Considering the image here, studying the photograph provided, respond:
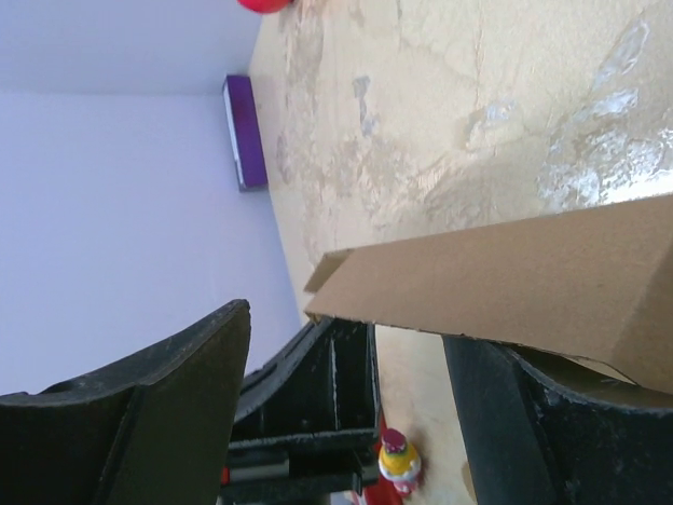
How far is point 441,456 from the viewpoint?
1.230 ft

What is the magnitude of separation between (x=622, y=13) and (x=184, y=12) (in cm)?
55.9

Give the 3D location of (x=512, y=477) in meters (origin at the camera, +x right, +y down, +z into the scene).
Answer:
(0.037, 0.047, 0.087)

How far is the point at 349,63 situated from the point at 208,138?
16.29 inches

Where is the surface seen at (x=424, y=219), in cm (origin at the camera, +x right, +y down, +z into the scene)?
(7.1, -2.7, 34.4)

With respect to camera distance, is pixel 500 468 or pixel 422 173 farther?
pixel 422 173

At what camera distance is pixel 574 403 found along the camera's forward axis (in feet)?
0.206

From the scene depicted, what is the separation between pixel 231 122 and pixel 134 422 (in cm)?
69.7

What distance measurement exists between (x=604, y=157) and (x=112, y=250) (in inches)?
25.89

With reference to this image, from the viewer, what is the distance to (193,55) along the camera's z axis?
0.664 metres

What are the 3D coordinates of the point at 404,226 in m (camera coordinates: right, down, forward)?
(0.060, -0.023, 0.370)

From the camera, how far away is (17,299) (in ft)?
1.968

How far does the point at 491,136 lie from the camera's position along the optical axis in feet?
0.871

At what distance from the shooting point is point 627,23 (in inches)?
7.28

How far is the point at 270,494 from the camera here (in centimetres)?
20.0

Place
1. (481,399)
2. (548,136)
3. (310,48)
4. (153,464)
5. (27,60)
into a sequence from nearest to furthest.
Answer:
(153,464)
(481,399)
(548,136)
(310,48)
(27,60)

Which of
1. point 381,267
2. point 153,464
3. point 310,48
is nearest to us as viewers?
point 153,464

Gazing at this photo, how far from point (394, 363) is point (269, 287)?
34.9 centimetres

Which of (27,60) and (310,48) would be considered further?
(27,60)

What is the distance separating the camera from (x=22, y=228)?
62.1cm

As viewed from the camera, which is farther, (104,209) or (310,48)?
(104,209)

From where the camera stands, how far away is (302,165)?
564mm

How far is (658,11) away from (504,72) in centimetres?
8.4
